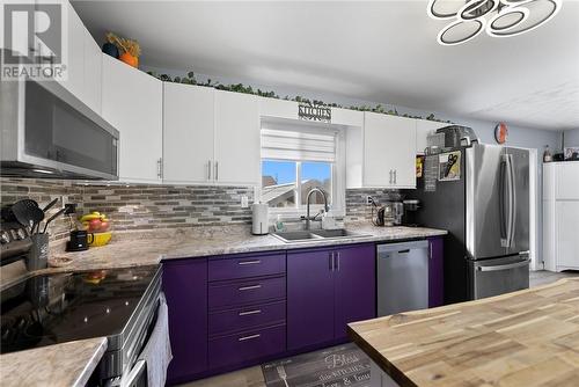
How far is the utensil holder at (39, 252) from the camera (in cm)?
129.5
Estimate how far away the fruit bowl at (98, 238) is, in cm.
175.9
